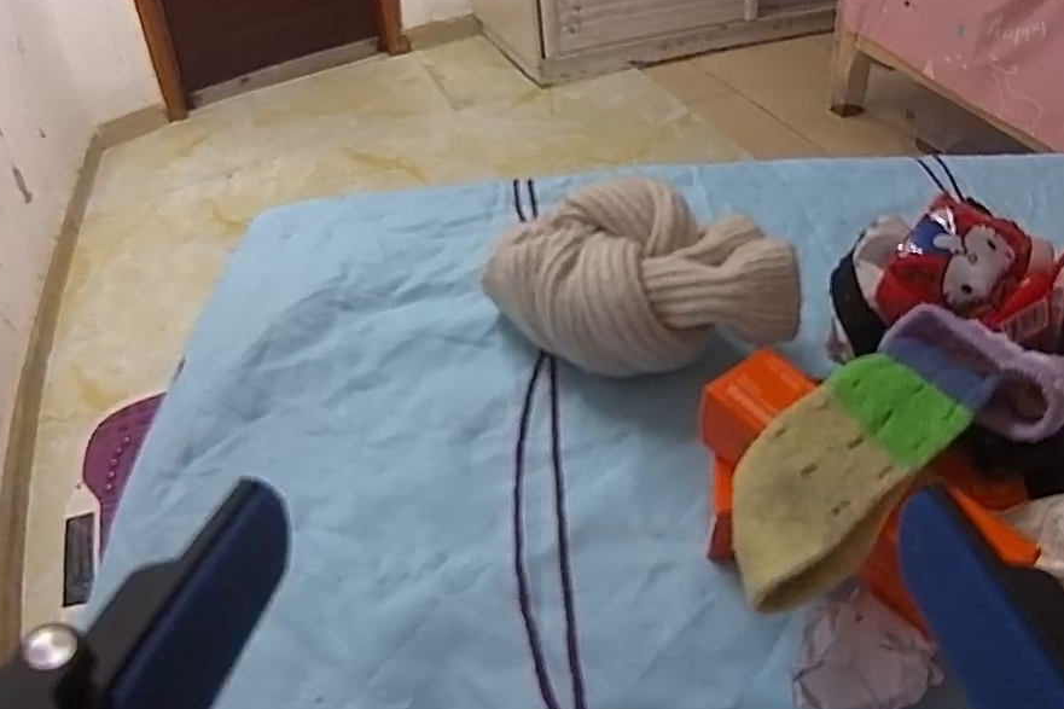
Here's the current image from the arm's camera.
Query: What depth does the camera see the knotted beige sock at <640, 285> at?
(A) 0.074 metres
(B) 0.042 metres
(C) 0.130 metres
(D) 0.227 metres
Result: (D) 0.227 metres
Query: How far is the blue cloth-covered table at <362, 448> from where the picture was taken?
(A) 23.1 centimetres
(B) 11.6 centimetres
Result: (A) 23.1 centimetres
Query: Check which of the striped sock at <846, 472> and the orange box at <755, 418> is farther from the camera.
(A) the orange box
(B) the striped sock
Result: (A) the orange box
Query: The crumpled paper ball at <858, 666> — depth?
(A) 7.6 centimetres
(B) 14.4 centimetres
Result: (B) 14.4 centimetres
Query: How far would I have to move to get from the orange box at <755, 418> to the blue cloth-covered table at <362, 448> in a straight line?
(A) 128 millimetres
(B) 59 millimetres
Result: (A) 128 millimetres
